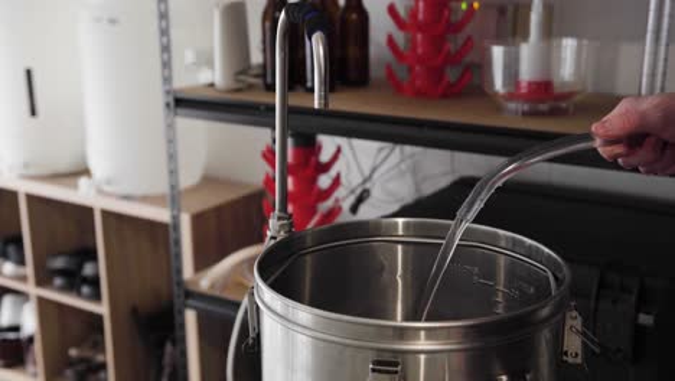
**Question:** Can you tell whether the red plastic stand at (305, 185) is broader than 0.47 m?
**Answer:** no

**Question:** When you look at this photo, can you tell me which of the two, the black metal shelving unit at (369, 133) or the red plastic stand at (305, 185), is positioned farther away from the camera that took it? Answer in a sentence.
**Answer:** The more distant is the red plastic stand.

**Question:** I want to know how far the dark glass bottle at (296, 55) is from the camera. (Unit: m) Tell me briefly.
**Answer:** Roughly 2.47 m from the viewpoint.

